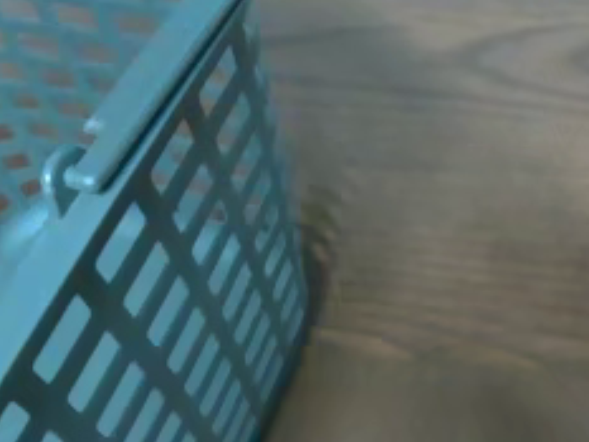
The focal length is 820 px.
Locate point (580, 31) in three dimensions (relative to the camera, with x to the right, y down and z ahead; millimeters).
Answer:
(213, -141, 600)

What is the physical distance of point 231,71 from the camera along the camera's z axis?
31.0 centimetres

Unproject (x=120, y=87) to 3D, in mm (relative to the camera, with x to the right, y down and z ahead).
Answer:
(-49, -38, 246)

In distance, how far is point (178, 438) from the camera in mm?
341

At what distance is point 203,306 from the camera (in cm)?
32.8

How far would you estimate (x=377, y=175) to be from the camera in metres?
0.56

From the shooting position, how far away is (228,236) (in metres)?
0.34

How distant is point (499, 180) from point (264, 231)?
0.23 m

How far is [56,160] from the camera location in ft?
0.77

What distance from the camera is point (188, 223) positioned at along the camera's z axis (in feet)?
1.01

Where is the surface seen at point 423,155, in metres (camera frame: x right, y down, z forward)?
(0.090, -0.045, 0.567)

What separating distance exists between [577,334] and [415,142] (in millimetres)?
184

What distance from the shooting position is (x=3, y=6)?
449 mm

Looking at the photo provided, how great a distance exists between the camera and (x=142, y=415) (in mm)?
307

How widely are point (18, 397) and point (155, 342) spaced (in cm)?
6.9

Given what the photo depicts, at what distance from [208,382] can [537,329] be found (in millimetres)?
212

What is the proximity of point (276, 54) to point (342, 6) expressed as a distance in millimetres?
70
